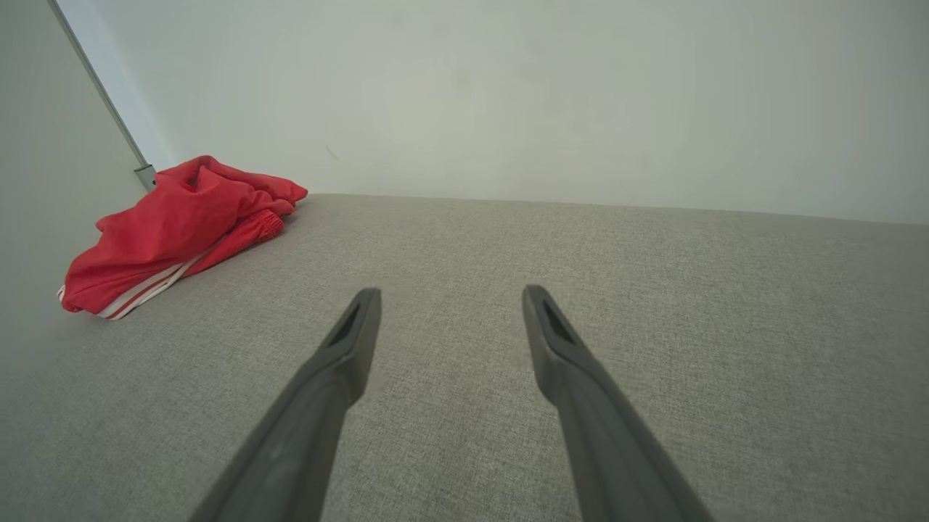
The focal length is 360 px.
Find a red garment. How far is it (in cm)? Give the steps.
Location: (211, 211)
Edges: (154, 190), (197, 272)
Size in the image = √((197 - 154)² + (272 - 190)²) = 93 px
Actual size ≈ 8.9 cm
Distance from the camera = focal length × actual size / size in the image = 360 × 8.9 / 93 = 34.5 cm
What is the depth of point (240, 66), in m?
0.678
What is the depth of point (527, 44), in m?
0.462
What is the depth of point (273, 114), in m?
0.704
